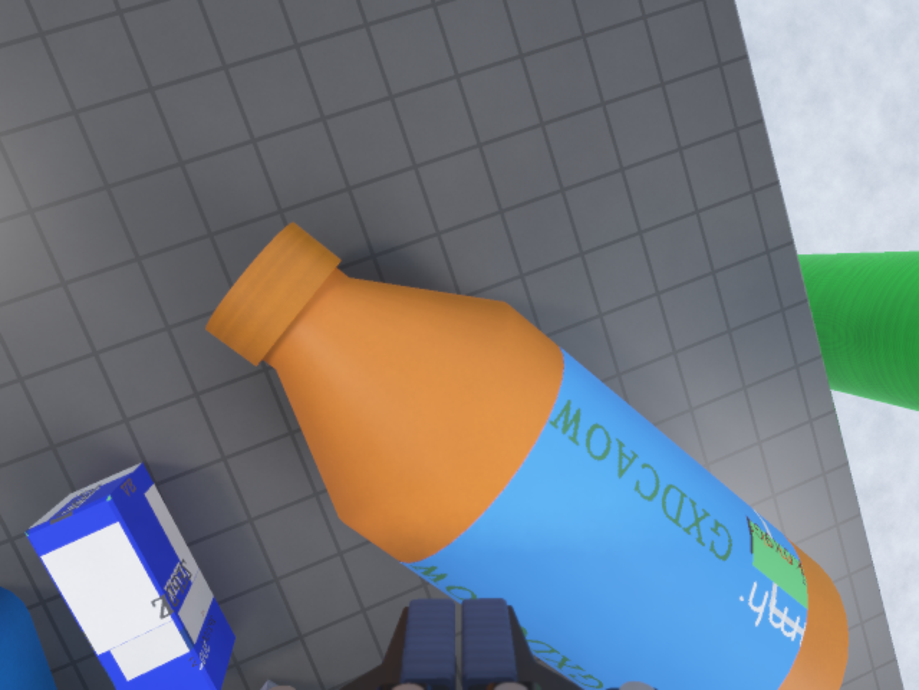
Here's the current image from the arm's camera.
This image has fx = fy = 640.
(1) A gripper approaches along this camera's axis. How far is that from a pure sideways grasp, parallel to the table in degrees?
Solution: 78 degrees
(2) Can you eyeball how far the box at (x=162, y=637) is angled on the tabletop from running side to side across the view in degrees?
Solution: 67 degrees
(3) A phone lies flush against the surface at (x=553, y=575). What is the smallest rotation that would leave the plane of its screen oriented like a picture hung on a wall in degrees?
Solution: 75 degrees
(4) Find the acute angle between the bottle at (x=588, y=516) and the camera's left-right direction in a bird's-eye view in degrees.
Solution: 39 degrees
